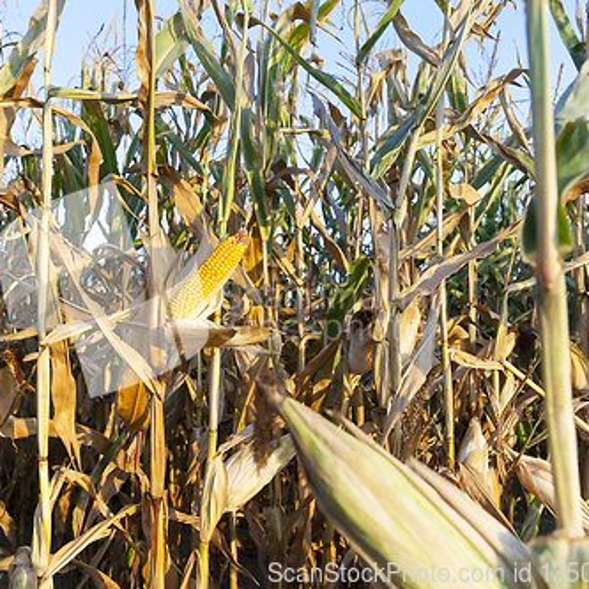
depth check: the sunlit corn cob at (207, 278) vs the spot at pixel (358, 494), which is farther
sunlit corn cob at (207, 278)
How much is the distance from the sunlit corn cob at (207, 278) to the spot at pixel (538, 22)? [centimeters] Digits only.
52.5
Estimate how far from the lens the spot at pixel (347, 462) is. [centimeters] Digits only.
44.3
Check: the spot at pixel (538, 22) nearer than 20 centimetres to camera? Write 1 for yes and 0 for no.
0
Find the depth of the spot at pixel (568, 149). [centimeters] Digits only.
43.3
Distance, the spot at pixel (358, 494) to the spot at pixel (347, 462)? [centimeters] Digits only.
2.2
